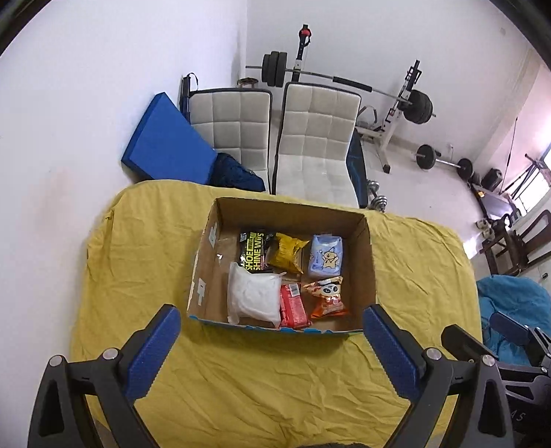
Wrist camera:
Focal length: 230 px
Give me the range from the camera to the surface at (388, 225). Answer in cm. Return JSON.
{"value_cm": 59.8}
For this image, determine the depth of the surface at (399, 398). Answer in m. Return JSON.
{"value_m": 0.340}
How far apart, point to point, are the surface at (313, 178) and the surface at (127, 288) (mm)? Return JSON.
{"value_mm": 945}
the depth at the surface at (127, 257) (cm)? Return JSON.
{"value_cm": 44.2}
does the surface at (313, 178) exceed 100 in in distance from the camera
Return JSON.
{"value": false}
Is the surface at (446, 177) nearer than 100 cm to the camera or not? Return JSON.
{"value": false}
